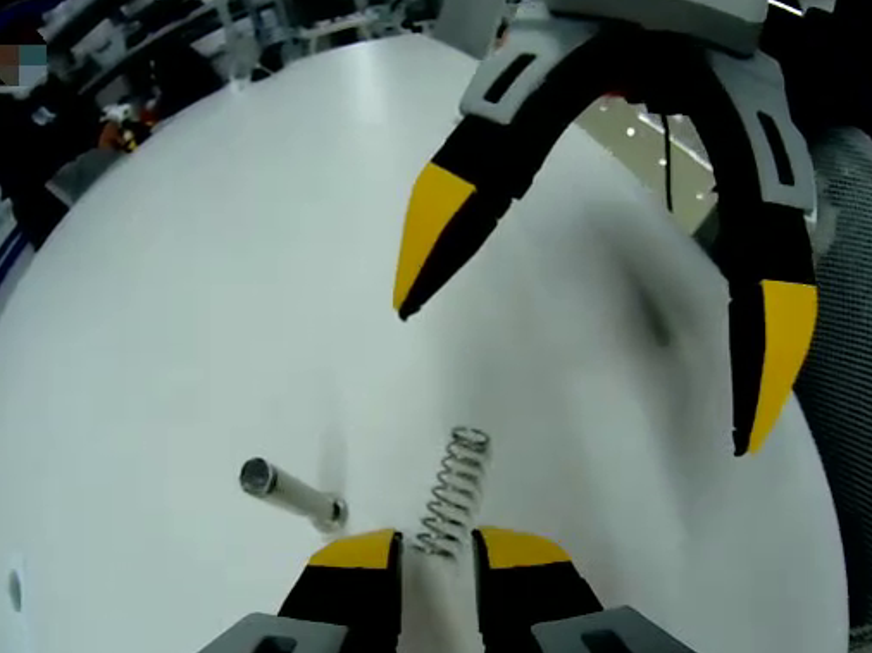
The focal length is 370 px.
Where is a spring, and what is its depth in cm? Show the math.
Position in the image: (457, 491)
Endpoints: (435, 486), (480, 500)
Apparent span = sqrt((480 - 435)^2 + (500 - 486)^2) = 47 px
Real span: about 1.8 cm
Depth = focal length * real span / apparent span = 370 * 1.8 / 47 = 14.2 cm
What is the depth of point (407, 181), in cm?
26.6
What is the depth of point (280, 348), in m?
0.188
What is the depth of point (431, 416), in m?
0.156
